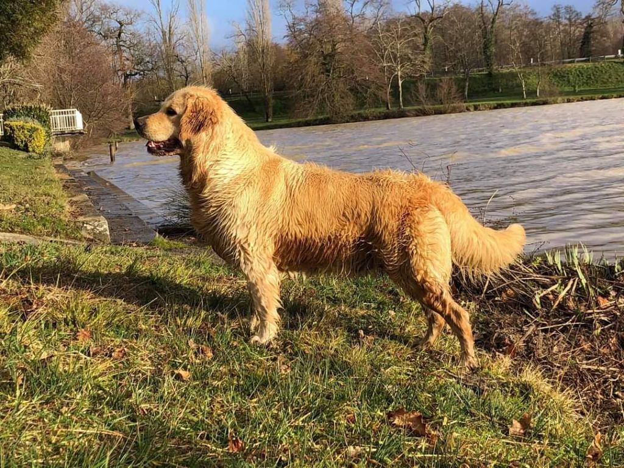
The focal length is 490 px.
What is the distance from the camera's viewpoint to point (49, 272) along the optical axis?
4.85 meters

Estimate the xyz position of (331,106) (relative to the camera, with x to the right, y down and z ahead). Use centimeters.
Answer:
(213, -1375, 5328)

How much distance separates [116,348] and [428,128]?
33.0m

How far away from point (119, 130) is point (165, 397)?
47.7 metres

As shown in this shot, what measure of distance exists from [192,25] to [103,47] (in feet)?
41.3

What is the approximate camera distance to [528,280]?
564cm

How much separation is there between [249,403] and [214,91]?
2942mm

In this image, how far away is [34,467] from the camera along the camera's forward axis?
2.13 meters

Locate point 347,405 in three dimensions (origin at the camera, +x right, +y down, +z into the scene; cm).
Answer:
(22, 110, 316)

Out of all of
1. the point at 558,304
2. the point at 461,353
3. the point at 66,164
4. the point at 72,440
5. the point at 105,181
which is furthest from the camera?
the point at 66,164

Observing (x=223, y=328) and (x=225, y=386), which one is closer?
(x=225, y=386)

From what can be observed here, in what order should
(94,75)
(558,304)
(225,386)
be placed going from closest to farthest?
(225,386)
(558,304)
(94,75)

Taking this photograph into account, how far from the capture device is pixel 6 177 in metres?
13.7

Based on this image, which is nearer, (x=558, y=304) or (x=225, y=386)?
(x=225, y=386)

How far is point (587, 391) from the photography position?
4207 millimetres

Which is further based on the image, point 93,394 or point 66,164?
point 66,164

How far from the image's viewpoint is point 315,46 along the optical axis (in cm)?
5756

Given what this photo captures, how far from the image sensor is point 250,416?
2.96m

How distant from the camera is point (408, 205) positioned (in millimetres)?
4184

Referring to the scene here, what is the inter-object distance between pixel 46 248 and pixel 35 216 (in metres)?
3.73

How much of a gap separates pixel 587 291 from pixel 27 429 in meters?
5.18

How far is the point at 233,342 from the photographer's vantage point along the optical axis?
13.4 ft

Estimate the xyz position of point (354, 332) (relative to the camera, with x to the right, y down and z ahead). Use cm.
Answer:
(41, 95, 475)
